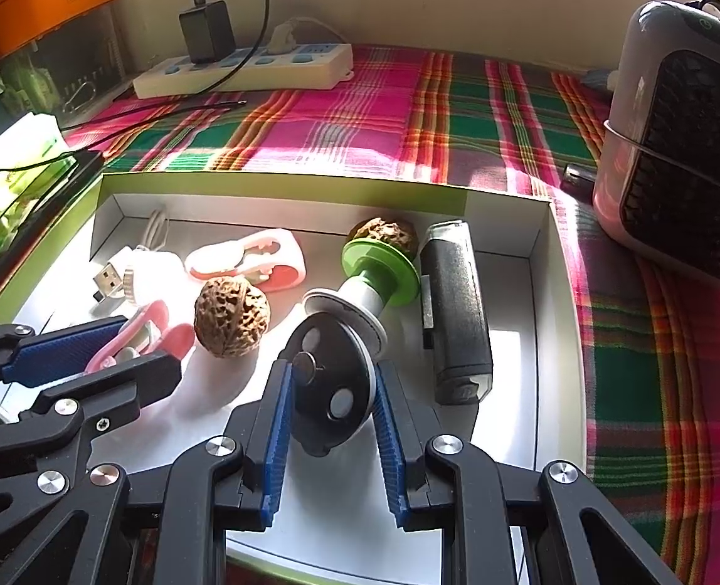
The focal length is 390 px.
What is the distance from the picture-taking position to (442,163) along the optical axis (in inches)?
8.89

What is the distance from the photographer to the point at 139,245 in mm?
176

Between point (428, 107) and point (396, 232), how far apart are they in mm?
183

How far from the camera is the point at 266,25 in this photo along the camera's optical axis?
0.380 meters

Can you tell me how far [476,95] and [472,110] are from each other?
3.4 cm

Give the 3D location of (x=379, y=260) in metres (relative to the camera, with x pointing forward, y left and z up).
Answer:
(0.141, -0.007, 0.012)

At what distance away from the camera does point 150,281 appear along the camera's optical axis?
14.6 cm

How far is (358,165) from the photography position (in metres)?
0.227

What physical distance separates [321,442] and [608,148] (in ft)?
0.603

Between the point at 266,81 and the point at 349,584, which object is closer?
the point at 349,584

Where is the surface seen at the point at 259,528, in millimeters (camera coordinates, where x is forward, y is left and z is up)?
(67, 20, -49)

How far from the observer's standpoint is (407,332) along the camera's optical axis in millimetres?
151

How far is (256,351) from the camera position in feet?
0.488

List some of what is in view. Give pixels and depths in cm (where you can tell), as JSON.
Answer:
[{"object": "black block", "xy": [456, 306], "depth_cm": 12.5}, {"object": "pink holder", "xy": [249, 259], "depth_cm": 15.2}, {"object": "black disc", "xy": [331, 387], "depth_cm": 11.3}, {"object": "black charger", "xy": [206, 29], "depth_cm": 30.5}, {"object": "grey heater", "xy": [707, 155]}, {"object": "white power strip", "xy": [247, 74], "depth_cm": 31.5}]

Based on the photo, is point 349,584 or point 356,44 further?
point 356,44

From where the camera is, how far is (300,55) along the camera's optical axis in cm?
31.0

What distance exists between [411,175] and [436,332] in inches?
4.86

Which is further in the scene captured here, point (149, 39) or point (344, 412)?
point (149, 39)
